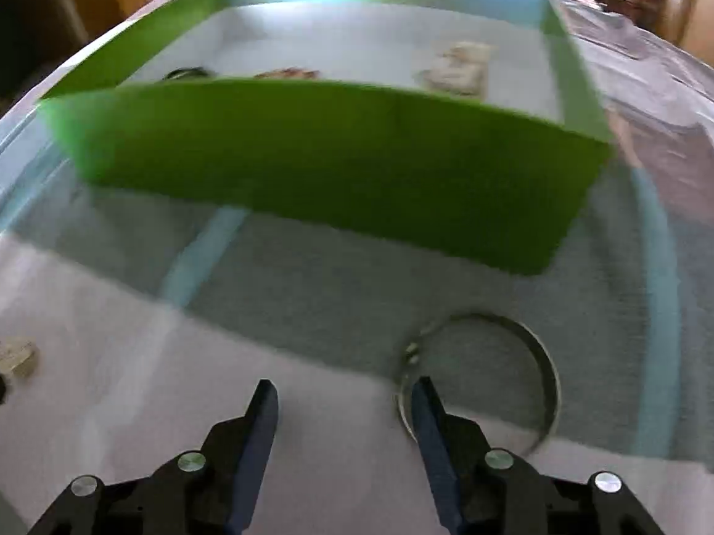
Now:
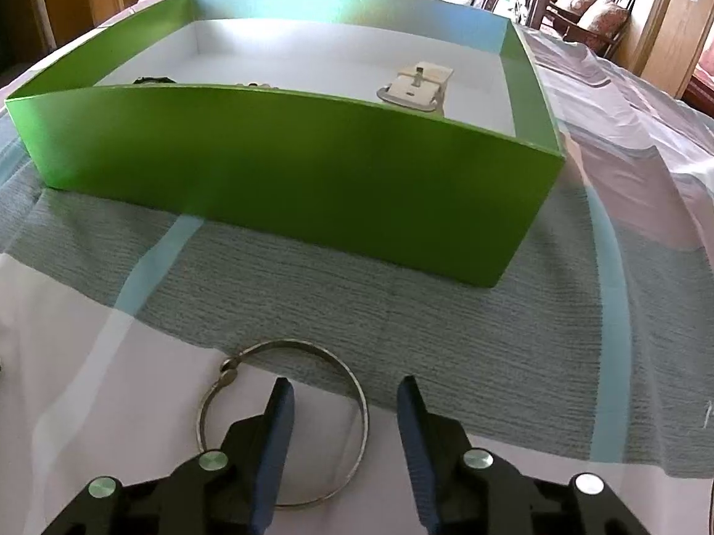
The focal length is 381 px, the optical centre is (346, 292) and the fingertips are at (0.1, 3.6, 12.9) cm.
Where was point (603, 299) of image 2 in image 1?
[652, 287]
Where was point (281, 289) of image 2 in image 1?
[326, 280]
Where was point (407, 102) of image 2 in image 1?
[446, 85]
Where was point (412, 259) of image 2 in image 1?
[460, 247]
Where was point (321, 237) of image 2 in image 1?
[366, 226]
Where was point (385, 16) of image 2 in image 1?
out of view
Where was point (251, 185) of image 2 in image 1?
[292, 177]
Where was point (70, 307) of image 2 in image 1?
[116, 302]
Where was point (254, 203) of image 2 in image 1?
[296, 194]
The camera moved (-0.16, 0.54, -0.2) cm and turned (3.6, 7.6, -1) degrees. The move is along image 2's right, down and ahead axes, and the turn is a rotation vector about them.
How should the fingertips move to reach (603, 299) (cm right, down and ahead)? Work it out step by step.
In image 1: (652, 287)
Lens distortion: too large to triangulate
Depth by eye ≈ 14.9 cm
Right of the camera ≈ 12.1 cm
Down from the camera ≈ 0.3 cm
From the fingertips = (right, down, depth) - fingertips = (12.1, 0.3, 14.9) - (0.1, 3.6, 12.9) = (12.0, -3.3, 2.0) cm
Would closing now pinch that exact spot? no
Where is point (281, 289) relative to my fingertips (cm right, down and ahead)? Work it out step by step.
In image 1: (326, 280)
Lens distortion: small
Corrected for the turn = (326, 280) rotated by (-3.6, -7.6, 1) degrees = (275, 303)
Parallax in y = 303 - 289 = 14 px
Pixels from centre = 303 - 292 = 11 px
Depth = (focal length · move down - pixels from centre · move ahead) / parallax = (381 · 0.54 - 11 · (-0.2)) / 14 = (205.74 - (-2.2)) / 14 = 207.94 / 14 = 14.9 cm
Right of the camera = (x - centre x) · depth / focal length = (281 - 346) · 14.9 / 381 = -2.5 cm
Down from the camera = (y - centre y) · depth / focal length = (289 - 292) · 14.9 / 381 = -0.1 cm
From the fingertips = (right, down, depth) - fingertips = (-2.5, -0.1, 14.9) - (0.1, 3.6, 12.9) = (-2.6, -3.7, 2.0) cm
Would closing now pinch that exact spot? no
